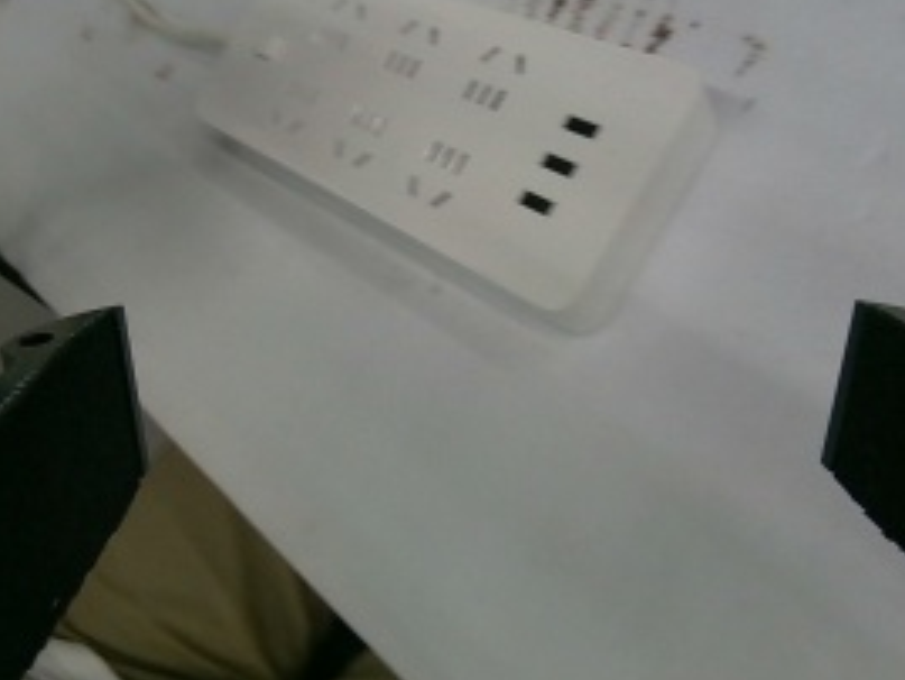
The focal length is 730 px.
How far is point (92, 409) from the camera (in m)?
0.086
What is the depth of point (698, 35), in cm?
24.9
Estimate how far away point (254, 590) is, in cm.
48.7
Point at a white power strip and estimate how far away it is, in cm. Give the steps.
Position in the image: (513, 136)
Opposite edges: (394, 227), (515, 17)
Span in the image = sqrt((515 - 394)**2 + (227 - 17)**2) = 242 px
Real span ~ 8.5 cm
Depth = focal length * real span / span in the image = 730 * 8.5 / 242 = 25.6 cm
